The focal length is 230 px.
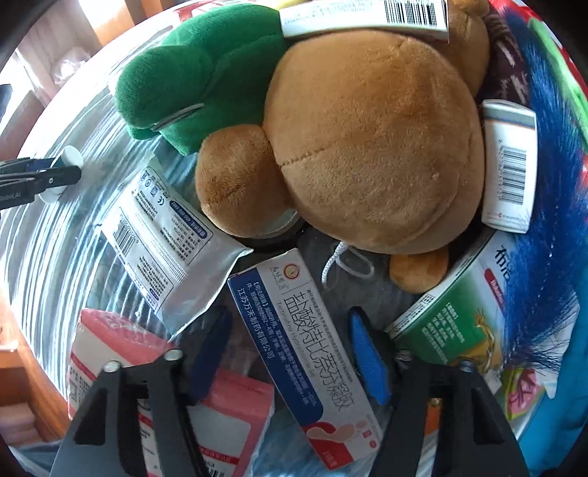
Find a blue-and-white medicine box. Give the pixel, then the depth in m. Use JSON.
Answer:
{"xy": [301, 352], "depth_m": 0.101}

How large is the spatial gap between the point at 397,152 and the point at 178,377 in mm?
102

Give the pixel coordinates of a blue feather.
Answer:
[544, 220]

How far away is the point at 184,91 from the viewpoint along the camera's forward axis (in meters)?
0.067

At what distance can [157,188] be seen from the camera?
11.8cm

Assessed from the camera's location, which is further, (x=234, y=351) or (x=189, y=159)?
(x=189, y=159)

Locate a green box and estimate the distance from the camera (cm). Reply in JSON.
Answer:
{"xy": [452, 323], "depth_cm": 9.2}

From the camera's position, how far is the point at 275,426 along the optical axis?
0.109 meters

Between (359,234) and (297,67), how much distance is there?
0.066 m

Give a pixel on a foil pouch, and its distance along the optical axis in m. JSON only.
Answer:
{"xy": [169, 242], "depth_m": 0.115}

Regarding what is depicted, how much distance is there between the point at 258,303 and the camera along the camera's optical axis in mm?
107

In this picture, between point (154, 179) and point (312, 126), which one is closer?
point (312, 126)

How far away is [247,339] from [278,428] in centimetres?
6.4

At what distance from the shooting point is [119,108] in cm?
5.9

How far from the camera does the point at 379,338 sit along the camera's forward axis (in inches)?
3.50

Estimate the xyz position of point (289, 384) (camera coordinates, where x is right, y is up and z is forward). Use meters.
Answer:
(0.000, -0.065, 0.096)

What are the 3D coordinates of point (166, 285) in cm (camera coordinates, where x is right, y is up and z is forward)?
(-7.0, -2.0, 11.3)

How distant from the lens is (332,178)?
0.221ft

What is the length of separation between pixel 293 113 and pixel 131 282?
0.471 feet

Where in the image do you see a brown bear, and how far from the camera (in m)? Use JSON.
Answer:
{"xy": [368, 139], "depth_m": 0.057}

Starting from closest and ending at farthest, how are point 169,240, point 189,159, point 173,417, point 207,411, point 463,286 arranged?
point 173,417 < point 207,411 < point 463,286 < point 169,240 < point 189,159

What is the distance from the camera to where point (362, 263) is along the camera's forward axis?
0.131 m
